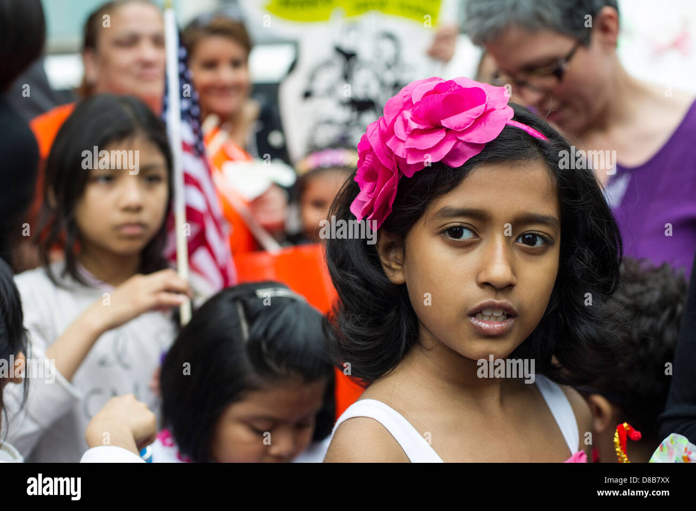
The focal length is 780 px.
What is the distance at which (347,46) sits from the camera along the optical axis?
474 centimetres

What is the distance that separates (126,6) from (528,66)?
219 cm

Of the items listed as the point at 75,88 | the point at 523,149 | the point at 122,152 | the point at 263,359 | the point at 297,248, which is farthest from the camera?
the point at 75,88

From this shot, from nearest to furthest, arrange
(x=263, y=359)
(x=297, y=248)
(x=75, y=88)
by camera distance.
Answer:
(x=263, y=359) → (x=297, y=248) → (x=75, y=88)

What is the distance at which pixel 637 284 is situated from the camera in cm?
240

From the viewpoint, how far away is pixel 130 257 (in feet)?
10.4

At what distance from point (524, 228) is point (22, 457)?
151 cm

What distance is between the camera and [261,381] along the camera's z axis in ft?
8.32

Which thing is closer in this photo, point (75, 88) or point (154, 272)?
point (154, 272)

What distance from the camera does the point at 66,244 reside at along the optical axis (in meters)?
2.99

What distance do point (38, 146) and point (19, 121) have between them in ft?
0.41

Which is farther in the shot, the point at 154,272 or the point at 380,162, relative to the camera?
the point at 154,272

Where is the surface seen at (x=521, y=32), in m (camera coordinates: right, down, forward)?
(0.64, -0.83, 2.90)

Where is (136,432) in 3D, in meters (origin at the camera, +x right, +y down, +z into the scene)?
(-0.52, 0.44, 1.92)

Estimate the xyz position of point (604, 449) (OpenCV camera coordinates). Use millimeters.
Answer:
(793, 601, 2414)

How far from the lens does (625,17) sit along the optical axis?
6168mm

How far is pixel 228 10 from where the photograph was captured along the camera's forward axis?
4.79 metres

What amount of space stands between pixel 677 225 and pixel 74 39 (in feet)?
20.8

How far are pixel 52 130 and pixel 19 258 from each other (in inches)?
29.6

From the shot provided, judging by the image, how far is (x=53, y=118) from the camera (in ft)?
12.3

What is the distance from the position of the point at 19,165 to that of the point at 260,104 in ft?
8.23

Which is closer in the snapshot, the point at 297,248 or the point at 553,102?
the point at 553,102

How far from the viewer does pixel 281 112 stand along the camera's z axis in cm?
483
